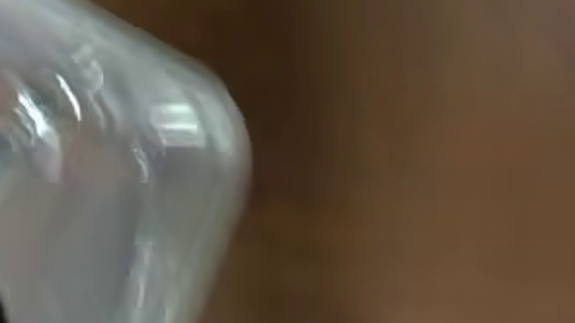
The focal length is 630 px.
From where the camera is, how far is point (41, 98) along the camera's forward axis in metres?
0.238

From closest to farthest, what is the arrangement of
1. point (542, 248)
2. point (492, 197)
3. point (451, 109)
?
point (451, 109) < point (492, 197) < point (542, 248)

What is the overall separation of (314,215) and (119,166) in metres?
0.101

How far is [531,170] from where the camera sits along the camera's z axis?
0.398 metres

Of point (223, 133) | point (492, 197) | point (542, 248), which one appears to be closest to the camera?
point (223, 133)

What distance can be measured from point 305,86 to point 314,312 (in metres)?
0.112

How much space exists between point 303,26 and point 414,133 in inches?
3.57

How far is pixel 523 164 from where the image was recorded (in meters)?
0.393

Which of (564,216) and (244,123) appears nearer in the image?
(244,123)

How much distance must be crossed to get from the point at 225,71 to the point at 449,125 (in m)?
0.142

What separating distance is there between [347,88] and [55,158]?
0.467 feet

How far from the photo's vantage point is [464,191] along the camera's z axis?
368mm

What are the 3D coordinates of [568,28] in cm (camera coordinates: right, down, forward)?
(18.1, -8.6, 40.0)

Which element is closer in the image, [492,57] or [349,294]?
[349,294]

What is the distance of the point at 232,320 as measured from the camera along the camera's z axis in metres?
0.298

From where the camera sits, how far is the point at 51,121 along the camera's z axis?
0.793 ft

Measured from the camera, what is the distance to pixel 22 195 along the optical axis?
0.240 metres

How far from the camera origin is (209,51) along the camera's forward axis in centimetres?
27.2

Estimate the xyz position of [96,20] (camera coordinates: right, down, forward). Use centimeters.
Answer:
(-7.5, -5.6, 24.4)

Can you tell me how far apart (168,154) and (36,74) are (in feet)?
0.207

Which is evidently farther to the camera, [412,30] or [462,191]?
[462,191]

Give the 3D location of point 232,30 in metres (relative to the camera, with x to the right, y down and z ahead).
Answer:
(-0.024, -0.059, 0.276)

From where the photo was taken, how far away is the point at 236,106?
283mm
